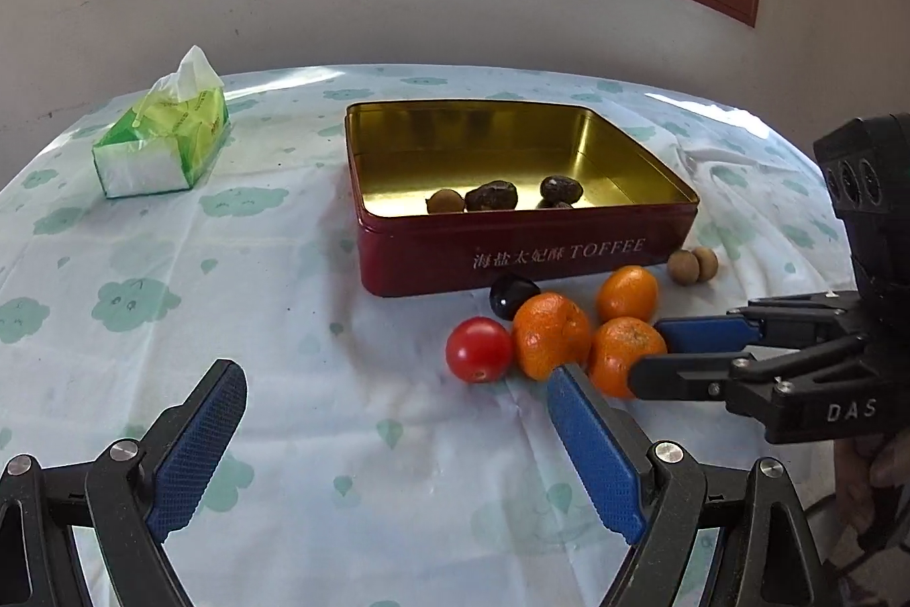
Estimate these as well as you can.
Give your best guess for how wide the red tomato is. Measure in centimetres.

3.0

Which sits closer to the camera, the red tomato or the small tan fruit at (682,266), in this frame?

red tomato

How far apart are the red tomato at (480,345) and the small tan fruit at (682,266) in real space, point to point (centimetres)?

16.6

